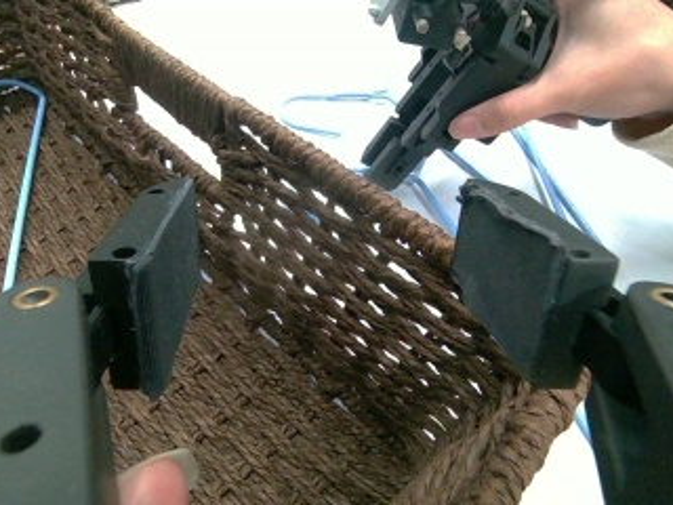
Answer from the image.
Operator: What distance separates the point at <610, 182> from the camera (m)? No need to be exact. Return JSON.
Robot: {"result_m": 0.38}
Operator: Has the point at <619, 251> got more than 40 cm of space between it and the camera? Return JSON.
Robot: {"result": false}
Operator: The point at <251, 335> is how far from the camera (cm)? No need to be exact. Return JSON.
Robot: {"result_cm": 23}
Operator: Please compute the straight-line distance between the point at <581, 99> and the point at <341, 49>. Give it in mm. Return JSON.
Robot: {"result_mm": 270}
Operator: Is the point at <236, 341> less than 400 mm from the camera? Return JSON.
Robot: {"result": true}
